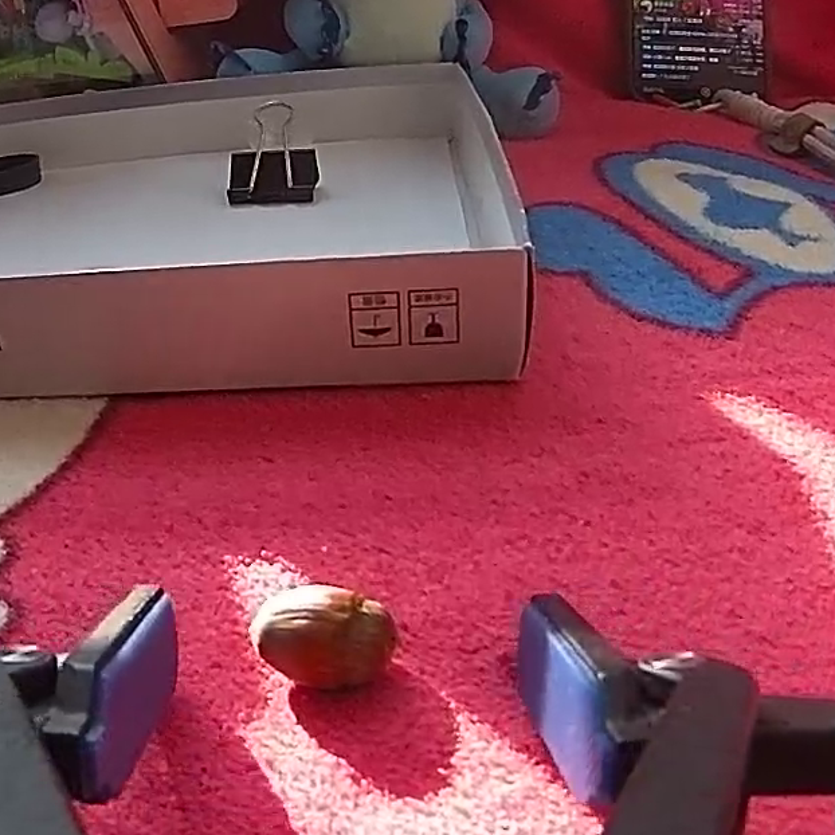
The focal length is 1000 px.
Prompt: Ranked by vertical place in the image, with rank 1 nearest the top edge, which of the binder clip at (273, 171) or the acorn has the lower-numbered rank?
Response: the binder clip

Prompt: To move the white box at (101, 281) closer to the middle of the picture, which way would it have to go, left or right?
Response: right

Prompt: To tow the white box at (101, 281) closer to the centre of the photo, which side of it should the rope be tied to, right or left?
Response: right

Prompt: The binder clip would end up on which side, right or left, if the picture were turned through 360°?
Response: left

